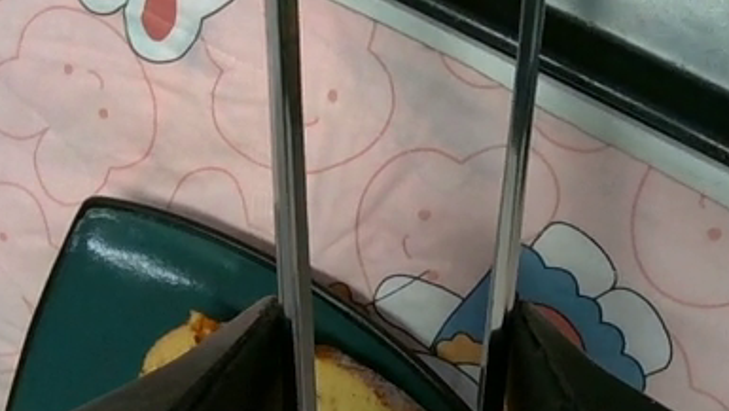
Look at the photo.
the pink placemat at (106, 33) lateral side relative to the gripper = Left
TCP approach distance the pink placemat = 14.1 cm
